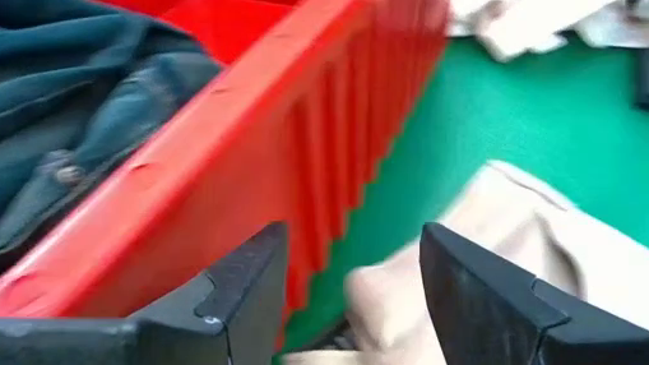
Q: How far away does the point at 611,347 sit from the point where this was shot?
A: 1.8 inches.
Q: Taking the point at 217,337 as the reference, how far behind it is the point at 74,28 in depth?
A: 6.4 inches.
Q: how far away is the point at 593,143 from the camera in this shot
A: 15.7 inches.
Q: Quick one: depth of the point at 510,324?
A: 2.6 inches.
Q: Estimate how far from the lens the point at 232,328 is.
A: 2.4 inches.
